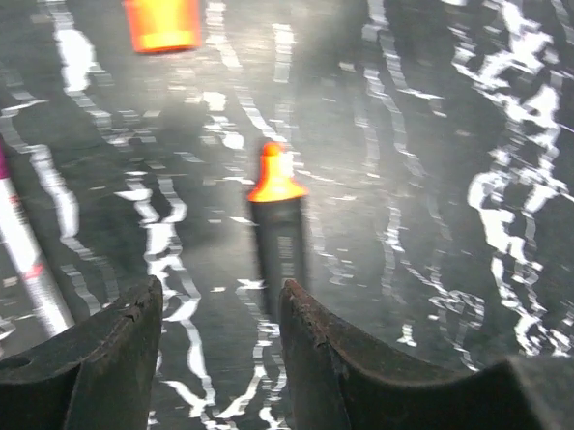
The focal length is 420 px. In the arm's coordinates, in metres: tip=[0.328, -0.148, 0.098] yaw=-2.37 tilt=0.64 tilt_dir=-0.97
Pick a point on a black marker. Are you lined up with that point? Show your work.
Black marker: pixel (276, 197)
Where the gripper would land if it went straight down: (201, 232)
Gap right in the picture ≈ 0.037 m
Gap up in the picture ≈ 0.021 m
Picture right, in the arm's axes = (cos(yaw), sin(yaw)) = (cos(-2.37), sin(-2.37)) = (-0.717, -0.697)
Picture up, in the arm's axes = (-sin(yaw), cos(yaw)) = (0.697, -0.717)
Move = gap right × picture right + gap up × picture up = 0.037 × (-0.717, -0.697) + 0.021 × (0.697, -0.717) = (-0.012, -0.041) m
New position = tip + move = (0.328, -0.148) + (-0.012, -0.041) = (0.316, -0.189) m
Length of the move = √((-0.012)² + (-0.041)²) = 0.043 m
Lined up (within 0.02 m)? 0.043 ≥ 0.02, so no
